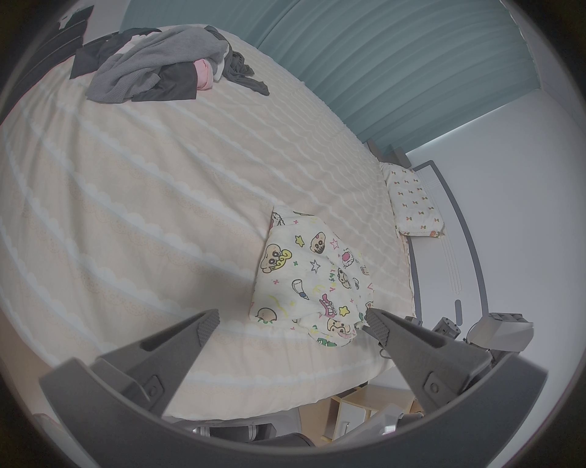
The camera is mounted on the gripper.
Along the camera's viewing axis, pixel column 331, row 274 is 281 millimeters out.
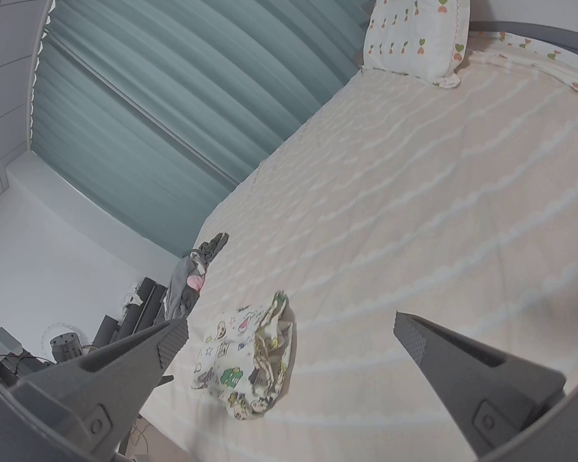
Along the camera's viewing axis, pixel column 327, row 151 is 695 millimeters out.
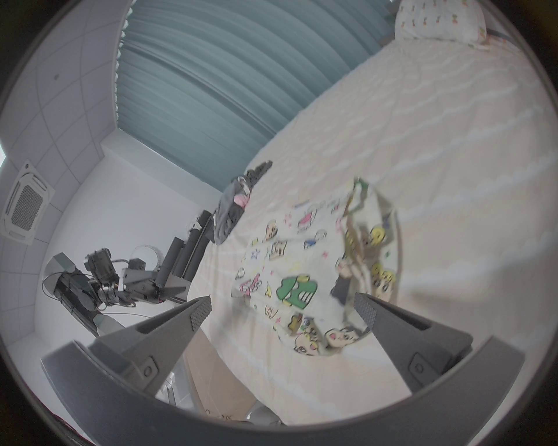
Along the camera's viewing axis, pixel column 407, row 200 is 150 millimeters out.
